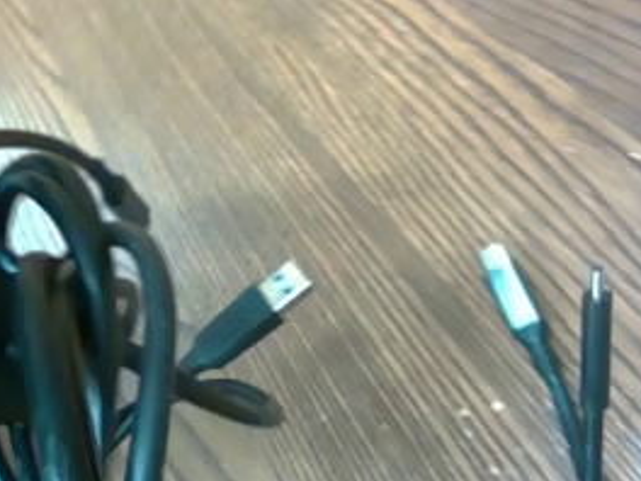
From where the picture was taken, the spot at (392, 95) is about 332 millimeters away.
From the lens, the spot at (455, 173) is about 303 millimeters away.
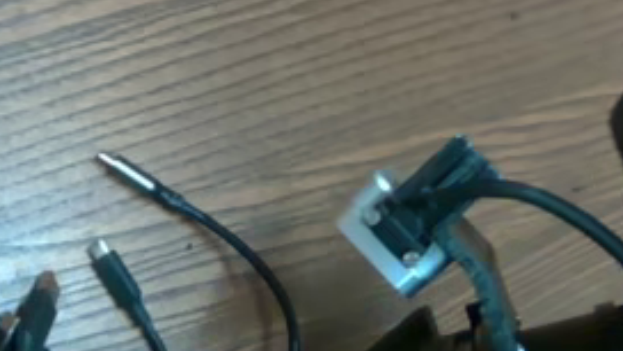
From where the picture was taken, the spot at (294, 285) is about 358 millimeters away.
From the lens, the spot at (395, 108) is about 423 millimeters away.
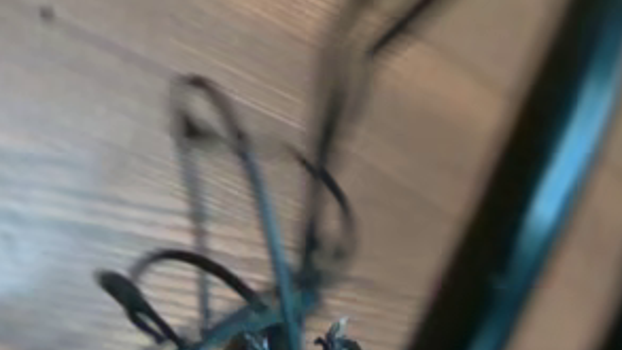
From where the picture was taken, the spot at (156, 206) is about 478 millimeters away.
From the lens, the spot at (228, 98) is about 532 millimeters away.
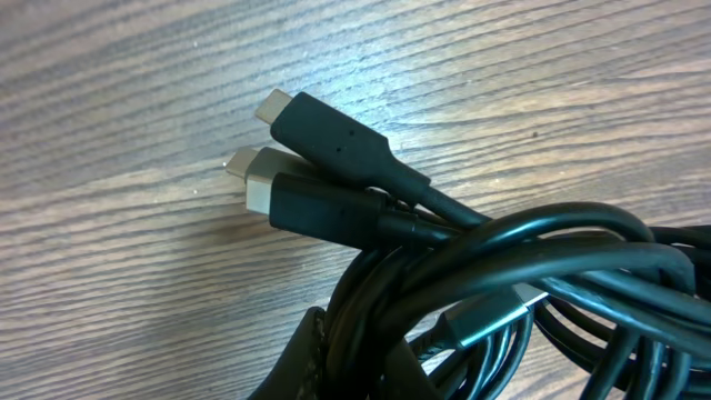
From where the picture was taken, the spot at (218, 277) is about 180 millimeters away.
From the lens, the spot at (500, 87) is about 198 millimeters away.
